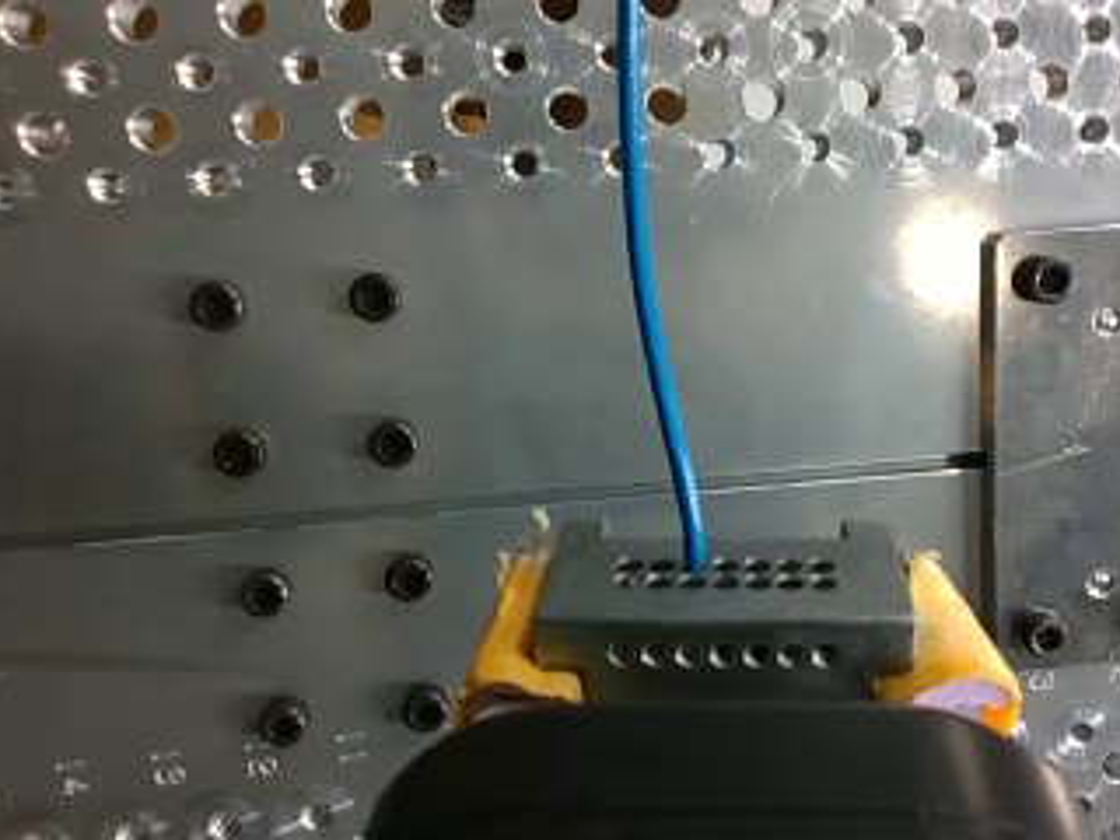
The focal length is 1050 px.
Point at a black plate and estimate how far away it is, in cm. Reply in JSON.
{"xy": [1097, 474], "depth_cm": 23.7}
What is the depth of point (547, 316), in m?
0.221
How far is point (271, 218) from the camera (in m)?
0.210
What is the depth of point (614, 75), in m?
0.211
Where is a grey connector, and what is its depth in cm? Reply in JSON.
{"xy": [722, 607], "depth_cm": 11.3}
